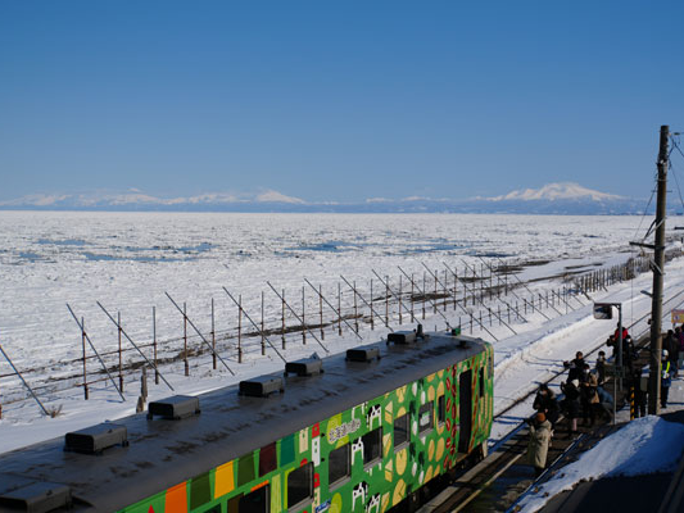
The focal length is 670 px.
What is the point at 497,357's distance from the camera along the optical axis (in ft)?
81.0

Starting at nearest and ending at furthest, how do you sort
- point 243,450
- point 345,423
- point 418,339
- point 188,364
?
point 243,450, point 345,423, point 418,339, point 188,364

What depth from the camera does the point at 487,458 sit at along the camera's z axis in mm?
14560

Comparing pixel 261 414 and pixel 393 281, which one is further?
pixel 393 281

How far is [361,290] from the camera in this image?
45.2 meters

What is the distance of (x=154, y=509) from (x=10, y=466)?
146 cm

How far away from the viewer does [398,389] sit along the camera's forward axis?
1050cm

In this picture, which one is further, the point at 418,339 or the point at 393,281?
the point at 393,281

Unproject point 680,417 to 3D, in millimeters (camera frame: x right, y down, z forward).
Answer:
(6948, 3304, 13874)

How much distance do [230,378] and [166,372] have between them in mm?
3264

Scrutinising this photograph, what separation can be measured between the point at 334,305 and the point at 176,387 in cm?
1981

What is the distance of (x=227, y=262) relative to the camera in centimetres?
6237

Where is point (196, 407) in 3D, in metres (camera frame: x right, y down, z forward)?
(-1.77, 1.84, 8.21)

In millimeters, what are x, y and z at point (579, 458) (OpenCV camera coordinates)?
(4404, 3750, 12537)

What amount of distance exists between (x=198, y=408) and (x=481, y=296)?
36.6 metres

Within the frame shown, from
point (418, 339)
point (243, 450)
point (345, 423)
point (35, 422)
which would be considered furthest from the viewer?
point (35, 422)

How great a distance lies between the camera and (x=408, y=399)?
10.8 metres

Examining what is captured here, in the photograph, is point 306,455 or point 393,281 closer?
point 306,455

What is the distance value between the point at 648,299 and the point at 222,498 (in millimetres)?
42169

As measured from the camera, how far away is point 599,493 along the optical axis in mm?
10730

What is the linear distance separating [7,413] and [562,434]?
1426 centimetres

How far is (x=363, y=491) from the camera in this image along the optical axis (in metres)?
9.69

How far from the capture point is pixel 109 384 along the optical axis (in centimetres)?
2162
